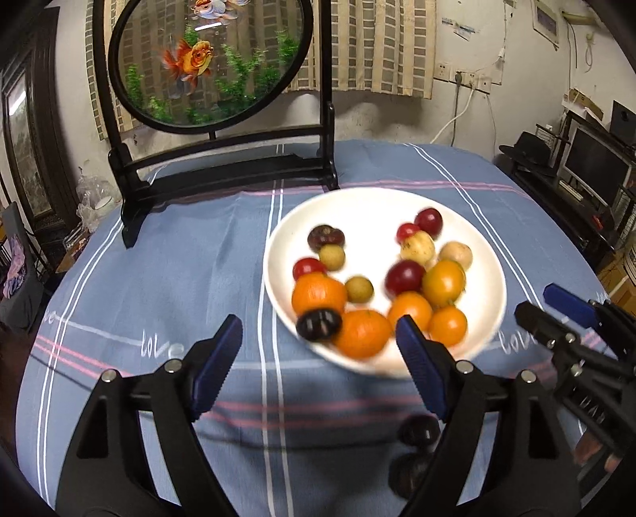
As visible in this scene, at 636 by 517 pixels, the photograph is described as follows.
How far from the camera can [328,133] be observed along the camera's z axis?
32.7 centimetres

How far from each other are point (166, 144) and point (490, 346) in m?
1.227

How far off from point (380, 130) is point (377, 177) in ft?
2.255

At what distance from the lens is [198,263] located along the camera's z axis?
0.267 meters

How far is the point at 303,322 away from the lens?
0.512 feet

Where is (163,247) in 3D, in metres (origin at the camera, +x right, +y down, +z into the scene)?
(-0.214, -0.006, 0.292)

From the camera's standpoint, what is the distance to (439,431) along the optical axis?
122 millimetres

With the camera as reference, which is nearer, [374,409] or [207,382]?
[207,382]

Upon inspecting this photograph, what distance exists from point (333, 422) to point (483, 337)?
0.454ft

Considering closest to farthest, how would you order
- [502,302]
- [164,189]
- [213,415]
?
[213,415] < [502,302] < [164,189]

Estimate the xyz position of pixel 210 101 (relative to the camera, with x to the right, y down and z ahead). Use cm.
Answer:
(-15.0, -21.1, 26.9)

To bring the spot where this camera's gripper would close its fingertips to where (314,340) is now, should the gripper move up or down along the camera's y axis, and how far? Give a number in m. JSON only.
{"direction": "down", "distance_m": 0.024}

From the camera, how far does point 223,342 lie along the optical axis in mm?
90

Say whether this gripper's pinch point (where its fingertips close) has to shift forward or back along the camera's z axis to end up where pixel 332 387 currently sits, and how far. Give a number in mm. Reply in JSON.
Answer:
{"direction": "forward", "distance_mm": 41}

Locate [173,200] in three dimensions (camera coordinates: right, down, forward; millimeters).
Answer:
(-258, -94, 377)

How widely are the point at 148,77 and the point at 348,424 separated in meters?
0.462

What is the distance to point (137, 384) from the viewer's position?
0.060 meters

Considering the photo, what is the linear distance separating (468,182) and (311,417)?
0.442 meters

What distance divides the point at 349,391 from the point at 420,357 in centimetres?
10.8

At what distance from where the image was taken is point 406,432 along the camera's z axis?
129 mm

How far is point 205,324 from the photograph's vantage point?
0.697 feet

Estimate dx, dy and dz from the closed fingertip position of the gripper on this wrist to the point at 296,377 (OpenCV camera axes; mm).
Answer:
(-17, 65, 48)

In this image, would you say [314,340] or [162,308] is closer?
[314,340]

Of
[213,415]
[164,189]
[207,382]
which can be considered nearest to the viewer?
[207,382]

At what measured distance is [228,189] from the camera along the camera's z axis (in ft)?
1.271

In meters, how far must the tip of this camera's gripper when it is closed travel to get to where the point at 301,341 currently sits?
0.082

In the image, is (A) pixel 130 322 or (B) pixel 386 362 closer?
(B) pixel 386 362
